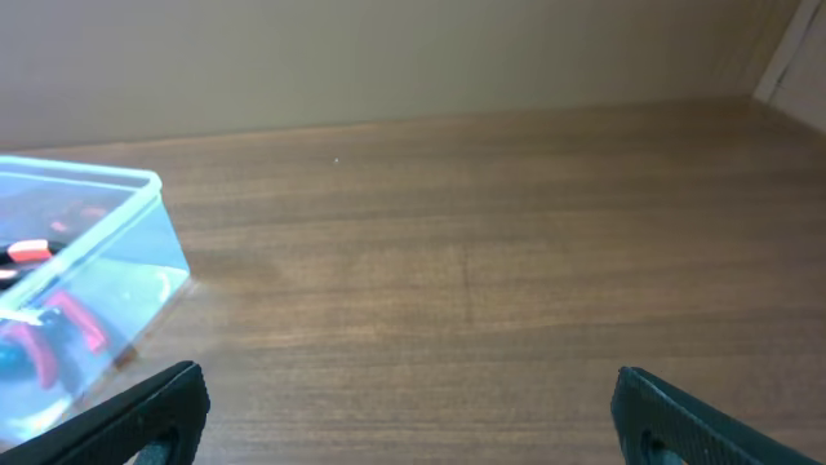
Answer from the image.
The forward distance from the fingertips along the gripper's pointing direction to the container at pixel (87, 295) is 160 millimetres.
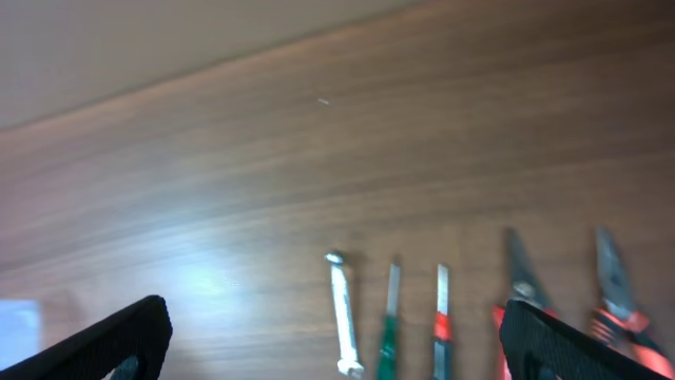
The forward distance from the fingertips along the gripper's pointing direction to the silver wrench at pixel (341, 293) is 220 millimetres.
